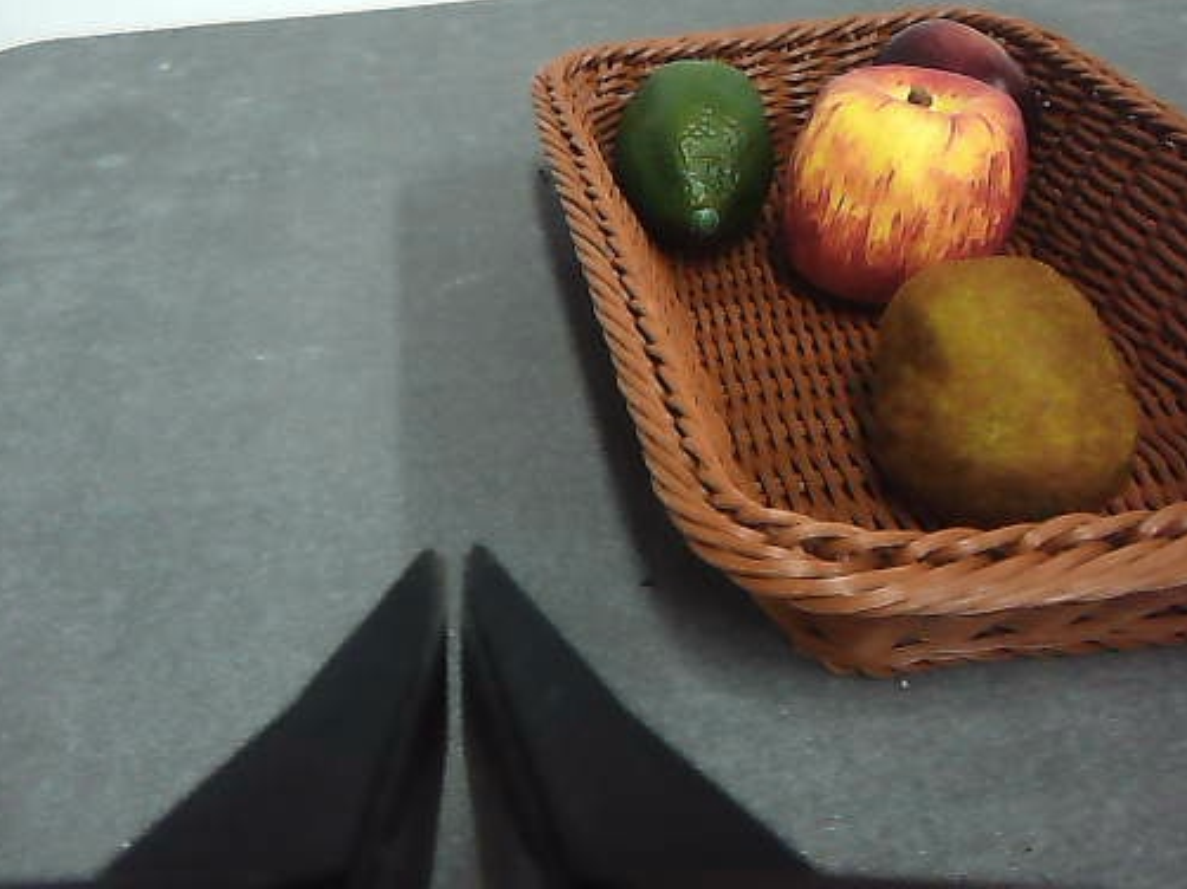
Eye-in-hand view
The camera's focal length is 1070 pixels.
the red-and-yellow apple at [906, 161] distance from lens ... 12.2in
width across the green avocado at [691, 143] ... 2.1in
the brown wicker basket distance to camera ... 13.0in
